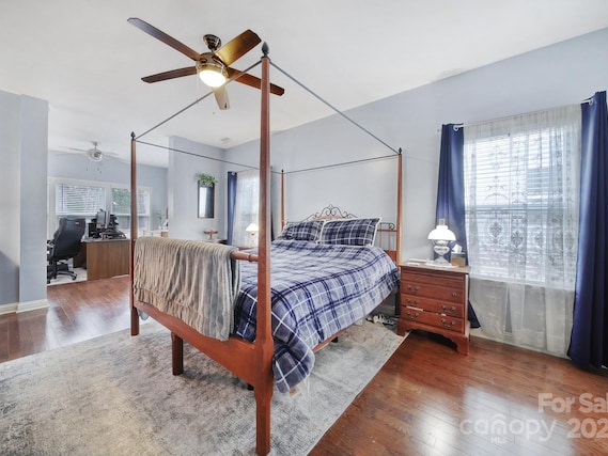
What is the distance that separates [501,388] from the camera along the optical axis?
1762 mm

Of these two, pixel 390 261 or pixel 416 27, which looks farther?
pixel 390 261

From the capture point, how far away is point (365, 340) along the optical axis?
8.14 feet

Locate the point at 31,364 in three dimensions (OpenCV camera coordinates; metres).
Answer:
(-2.14, 1.08, 2.03)

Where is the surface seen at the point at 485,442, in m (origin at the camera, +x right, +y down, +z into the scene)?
(0.97, 1.14, 1.34)

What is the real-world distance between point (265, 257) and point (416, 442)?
4.11ft

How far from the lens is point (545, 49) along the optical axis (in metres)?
2.23

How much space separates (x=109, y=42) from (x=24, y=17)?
1.71 ft

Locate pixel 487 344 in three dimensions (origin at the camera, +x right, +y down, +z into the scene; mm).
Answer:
(1744, 1104, 2395)

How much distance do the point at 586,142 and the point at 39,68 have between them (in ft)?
16.6

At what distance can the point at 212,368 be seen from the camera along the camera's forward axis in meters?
2.00

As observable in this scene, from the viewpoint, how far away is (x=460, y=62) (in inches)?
97.5

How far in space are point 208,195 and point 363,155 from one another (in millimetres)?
3368

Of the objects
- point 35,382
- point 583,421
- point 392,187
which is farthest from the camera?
point 392,187

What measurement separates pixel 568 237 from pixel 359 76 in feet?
7.93

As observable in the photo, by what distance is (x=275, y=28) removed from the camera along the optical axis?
2.05 meters

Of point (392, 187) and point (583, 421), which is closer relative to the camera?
point (583, 421)

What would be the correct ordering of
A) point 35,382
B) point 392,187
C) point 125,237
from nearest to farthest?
point 35,382 < point 392,187 < point 125,237

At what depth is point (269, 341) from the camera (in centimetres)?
129

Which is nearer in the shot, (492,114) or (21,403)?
(21,403)

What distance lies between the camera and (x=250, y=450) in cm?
130

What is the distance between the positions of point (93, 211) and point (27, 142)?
3621 mm

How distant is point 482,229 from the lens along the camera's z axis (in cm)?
250
